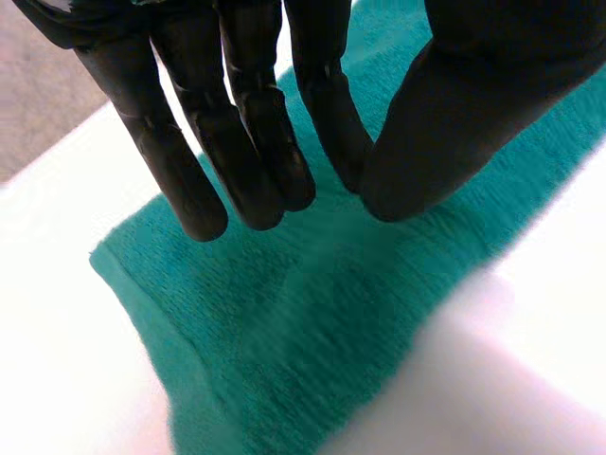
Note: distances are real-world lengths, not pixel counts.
distance from the point at (2, 247) to the point at (15, 299) is roughly 111 millimeters
distance from the point at (10, 138) to the point at (29, 62) is roughly 109 millimeters
distance from the point at (19, 263) to the point at (120, 172) is roughly 107 millimeters
